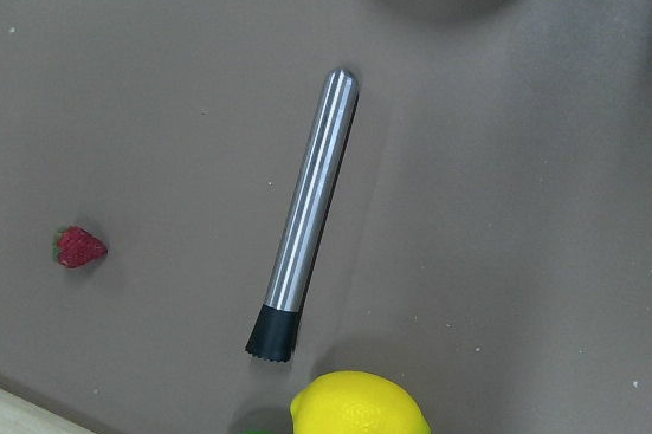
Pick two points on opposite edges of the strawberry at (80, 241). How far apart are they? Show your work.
Physical span: about 2.9 cm
Opposite edges: (80, 227), (80, 265)
Span in the image = 265 - 227 = 38 px
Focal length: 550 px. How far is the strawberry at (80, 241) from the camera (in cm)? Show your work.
Distance = focal length * physical span / span in the image = 550 * 2.9 / 38 = 42.0 cm
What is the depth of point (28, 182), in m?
0.459
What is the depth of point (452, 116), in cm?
37.5
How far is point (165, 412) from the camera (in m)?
0.417
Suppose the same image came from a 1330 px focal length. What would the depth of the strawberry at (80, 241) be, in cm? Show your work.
Distance = focal length * physical span / span in the image = 1330 * 2.9 / 38 = 101.5 cm
